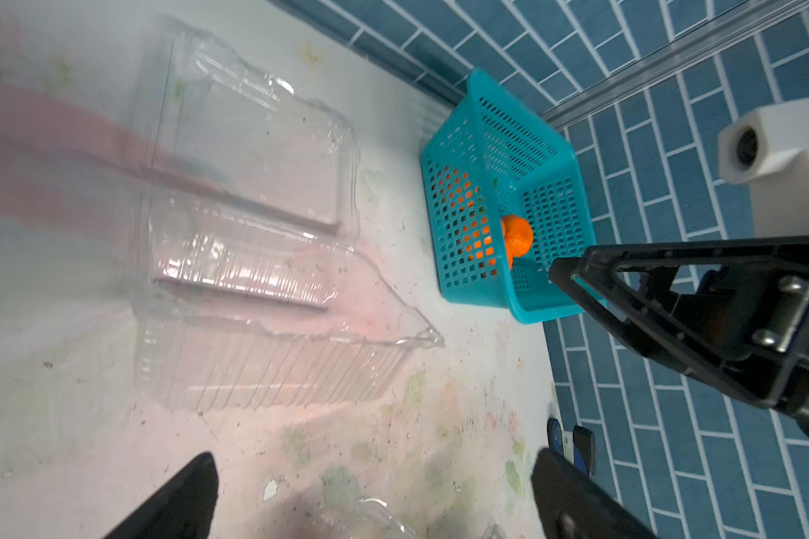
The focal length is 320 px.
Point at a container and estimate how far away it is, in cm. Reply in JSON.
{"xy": [272, 317], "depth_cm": 25.9}
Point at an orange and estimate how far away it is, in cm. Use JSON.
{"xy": [516, 227], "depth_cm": 50.5}
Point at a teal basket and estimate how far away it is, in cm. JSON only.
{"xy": [487, 165], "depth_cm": 33.4}
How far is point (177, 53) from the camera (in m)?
0.250
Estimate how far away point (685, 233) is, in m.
0.513
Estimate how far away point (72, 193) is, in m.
0.193
